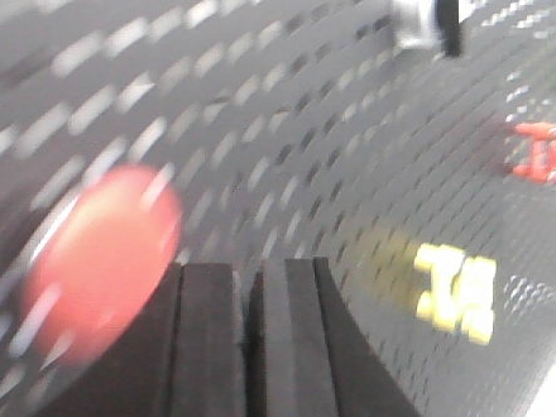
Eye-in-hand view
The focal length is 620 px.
Say the depth of the black pegboard located at column 274, row 120.
=> 0.236 m.
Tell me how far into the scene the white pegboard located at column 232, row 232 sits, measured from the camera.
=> I can't find the white pegboard in this picture.
